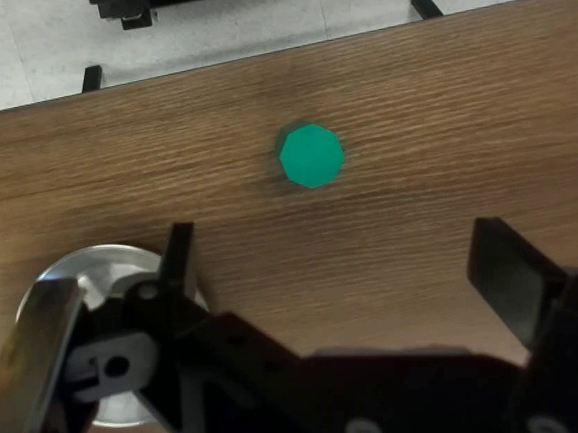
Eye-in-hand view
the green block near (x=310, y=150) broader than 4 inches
no
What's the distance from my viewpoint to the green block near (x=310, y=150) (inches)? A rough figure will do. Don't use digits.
thirteen inches
